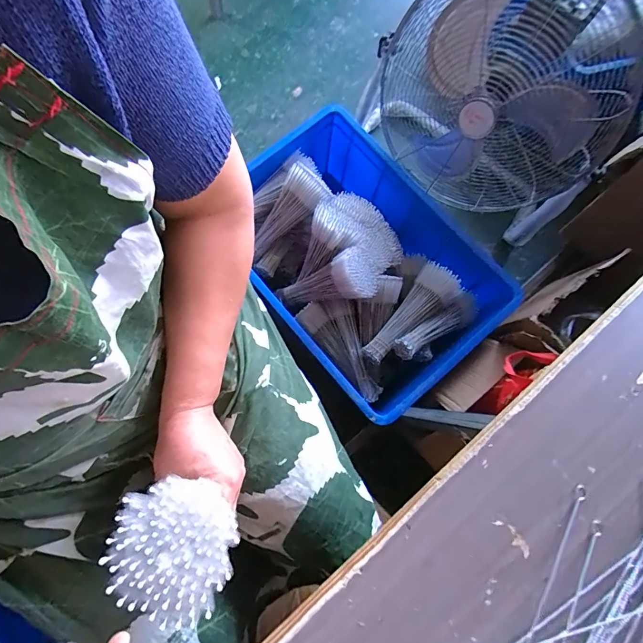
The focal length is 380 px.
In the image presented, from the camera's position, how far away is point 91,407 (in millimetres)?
228

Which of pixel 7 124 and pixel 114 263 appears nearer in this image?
pixel 7 124

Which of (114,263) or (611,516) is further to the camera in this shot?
(611,516)

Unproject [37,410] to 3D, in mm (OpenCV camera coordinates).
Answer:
(-163, 51, 205)

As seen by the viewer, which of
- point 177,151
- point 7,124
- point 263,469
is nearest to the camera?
point 7,124

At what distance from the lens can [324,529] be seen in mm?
382

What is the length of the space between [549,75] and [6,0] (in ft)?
2.642

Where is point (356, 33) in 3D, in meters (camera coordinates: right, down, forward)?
(0.110, -0.949, 1.242)

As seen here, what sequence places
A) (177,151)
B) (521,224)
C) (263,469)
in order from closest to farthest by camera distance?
(177,151) → (263,469) → (521,224)

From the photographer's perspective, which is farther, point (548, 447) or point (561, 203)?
point (561, 203)

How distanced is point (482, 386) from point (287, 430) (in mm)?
500

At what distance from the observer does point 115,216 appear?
19.4cm

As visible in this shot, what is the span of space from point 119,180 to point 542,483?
35.9 cm

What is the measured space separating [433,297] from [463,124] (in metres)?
0.369

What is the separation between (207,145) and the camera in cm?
25.1

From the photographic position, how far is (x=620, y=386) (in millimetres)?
323

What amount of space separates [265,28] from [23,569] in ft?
4.927

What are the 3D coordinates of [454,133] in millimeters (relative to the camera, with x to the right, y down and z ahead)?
(289, -414, 847)

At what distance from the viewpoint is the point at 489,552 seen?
29.7 centimetres

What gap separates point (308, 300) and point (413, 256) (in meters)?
0.274

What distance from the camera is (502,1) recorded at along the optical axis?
2.130ft

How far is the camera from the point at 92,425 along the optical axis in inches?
11.77

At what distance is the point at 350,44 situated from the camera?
124.4 cm
